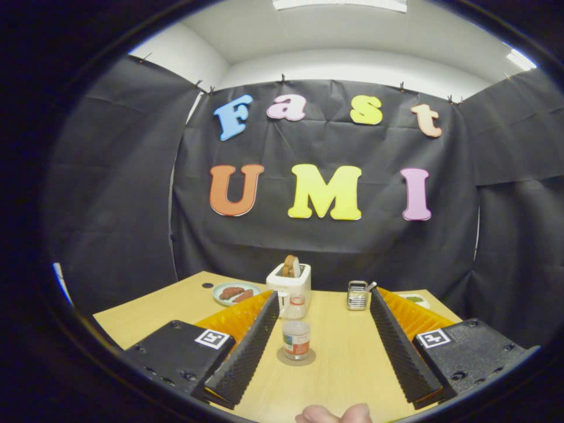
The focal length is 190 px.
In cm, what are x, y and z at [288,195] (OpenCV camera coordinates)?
(3.2, -9.1, 94.9)

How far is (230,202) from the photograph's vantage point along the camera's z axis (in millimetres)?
1036

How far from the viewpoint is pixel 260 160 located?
102.4 cm

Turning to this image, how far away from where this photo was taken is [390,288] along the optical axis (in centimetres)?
75.4

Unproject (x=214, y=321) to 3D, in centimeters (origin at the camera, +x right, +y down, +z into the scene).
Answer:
(-4.5, 7.3, 9.3)

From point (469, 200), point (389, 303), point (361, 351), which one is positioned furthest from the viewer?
point (469, 200)

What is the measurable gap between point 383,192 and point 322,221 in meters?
0.332

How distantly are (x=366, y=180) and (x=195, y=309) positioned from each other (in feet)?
3.199

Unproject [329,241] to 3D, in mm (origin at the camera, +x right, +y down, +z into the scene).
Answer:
(215, 157, 858)

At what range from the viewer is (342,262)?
0.827 metres

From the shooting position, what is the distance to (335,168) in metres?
0.905

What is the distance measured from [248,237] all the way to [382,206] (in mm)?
685

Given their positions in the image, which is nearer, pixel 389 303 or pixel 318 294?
pixel 389 303

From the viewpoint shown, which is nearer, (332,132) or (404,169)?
(404,169)

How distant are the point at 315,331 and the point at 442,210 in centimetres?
85.9

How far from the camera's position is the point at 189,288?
2.444ft

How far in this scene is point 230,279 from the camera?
0.892m

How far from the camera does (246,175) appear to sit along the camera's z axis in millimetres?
1032

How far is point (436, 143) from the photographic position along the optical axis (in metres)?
0.736

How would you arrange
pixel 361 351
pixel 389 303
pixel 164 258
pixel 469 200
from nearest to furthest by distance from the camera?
pixel 389 303
pixel 361 351
pixel 469 200
pixel 164 258

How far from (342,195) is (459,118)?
3.362 feet

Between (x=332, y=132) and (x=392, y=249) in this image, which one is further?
(x=332, y=132)

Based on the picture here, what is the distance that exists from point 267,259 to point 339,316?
1.641 feet
